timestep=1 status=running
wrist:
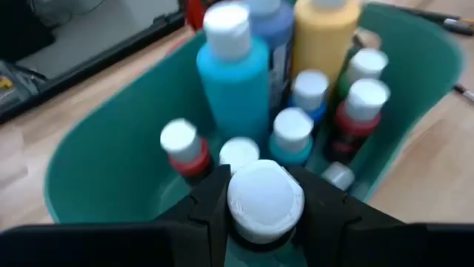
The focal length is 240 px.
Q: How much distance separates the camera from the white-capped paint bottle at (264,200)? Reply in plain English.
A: Around 8.2 cm.
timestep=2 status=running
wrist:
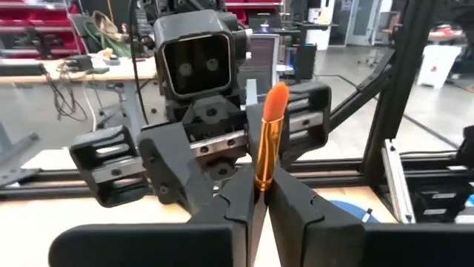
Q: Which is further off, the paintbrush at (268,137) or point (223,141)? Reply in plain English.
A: Point (223,141) lies farther out.
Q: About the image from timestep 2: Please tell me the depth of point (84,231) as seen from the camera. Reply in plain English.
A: Its depth is about 3.5 cm.
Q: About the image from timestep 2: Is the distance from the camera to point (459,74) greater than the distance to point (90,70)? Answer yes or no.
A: Yes
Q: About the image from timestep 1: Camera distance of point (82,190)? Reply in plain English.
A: Its depth is about 16.6 cm.
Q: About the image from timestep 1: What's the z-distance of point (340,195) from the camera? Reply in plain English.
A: It's about 7.3 cm away.
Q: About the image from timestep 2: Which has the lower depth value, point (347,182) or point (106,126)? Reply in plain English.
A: The nearer one is point (347,182).
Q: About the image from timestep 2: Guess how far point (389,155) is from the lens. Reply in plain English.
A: Around 42.7 cm.
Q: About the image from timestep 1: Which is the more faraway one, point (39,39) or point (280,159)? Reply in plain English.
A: Looks like point (39,39).
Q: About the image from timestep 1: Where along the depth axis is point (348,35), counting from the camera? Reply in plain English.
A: It's roughly 18.2 cm from the lens.
